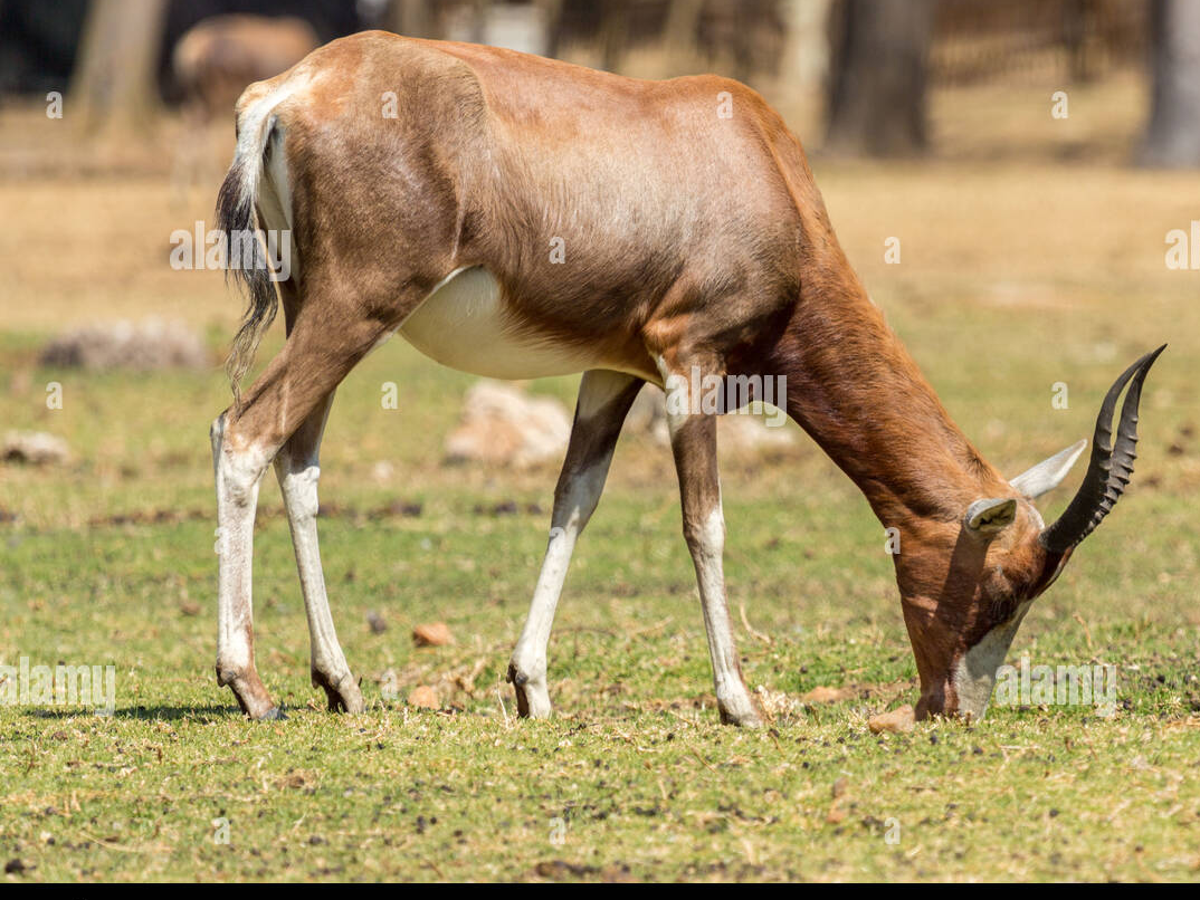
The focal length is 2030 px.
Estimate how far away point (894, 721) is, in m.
6.57
